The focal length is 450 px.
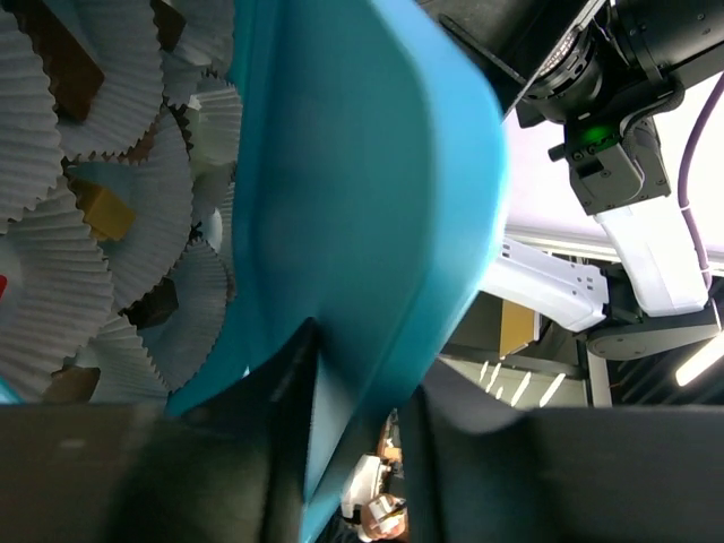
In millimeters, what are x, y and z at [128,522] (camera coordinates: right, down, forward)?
(-19, 20, 35)

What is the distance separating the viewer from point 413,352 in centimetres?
9.2

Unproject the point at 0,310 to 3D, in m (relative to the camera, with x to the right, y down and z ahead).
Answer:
(-0.112, 0.011, 0.136)

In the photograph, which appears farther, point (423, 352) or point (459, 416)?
point (423, 352)

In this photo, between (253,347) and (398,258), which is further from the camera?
(253,347)

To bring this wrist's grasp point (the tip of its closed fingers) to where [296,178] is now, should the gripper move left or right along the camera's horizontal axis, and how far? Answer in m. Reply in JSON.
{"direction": "left", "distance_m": 0.022}

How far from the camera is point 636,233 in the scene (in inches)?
14.14

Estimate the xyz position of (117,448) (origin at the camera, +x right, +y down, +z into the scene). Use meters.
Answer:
(-0.019, 0.013, 0.033)

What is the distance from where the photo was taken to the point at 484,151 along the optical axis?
84 millimetres

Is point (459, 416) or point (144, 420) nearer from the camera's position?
point (144, 420)

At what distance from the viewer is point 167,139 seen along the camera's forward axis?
18.4cm

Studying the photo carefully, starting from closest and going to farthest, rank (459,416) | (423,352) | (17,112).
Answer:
(459,416), (423,352), (17,112)

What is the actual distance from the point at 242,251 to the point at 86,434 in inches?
8.31

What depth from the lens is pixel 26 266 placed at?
143 millimetres

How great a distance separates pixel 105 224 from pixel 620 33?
0.279 meters

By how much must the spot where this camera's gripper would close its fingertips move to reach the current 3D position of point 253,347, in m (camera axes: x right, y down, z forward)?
(-0.050, 0.018, 0.068)

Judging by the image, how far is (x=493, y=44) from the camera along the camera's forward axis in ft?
0.602

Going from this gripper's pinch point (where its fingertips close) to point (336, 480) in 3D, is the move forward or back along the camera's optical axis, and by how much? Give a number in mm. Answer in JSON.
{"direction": "back", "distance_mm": 31}

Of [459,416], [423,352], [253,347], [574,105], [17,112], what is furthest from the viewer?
[574,105]

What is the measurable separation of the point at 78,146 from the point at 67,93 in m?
0.016

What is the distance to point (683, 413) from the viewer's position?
0.112ft

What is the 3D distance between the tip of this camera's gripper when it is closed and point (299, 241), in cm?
3.9

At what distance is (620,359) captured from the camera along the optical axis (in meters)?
0.497

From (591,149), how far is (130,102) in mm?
271

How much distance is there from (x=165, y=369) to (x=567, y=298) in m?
0.398

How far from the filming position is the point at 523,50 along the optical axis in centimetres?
18.7

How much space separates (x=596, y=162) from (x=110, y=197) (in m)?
0.286
